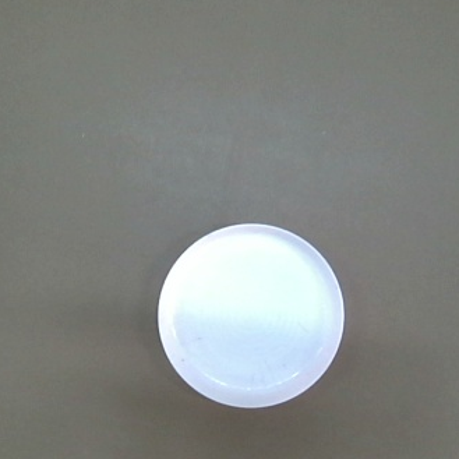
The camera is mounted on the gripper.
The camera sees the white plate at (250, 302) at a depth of 0.553 metres.
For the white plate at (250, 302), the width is 0.185 metres.
